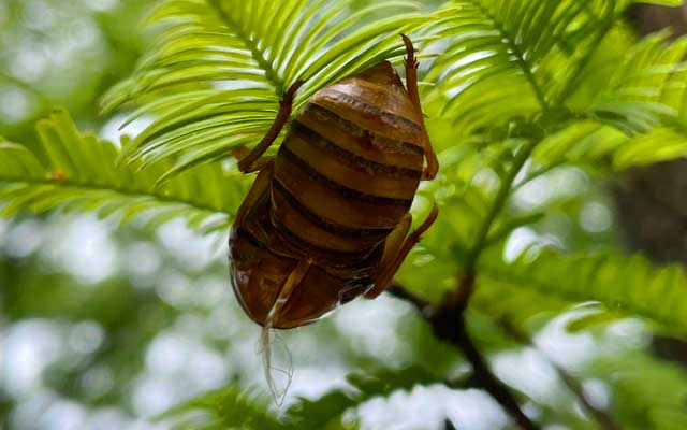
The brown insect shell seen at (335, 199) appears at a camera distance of 9.4 cm.
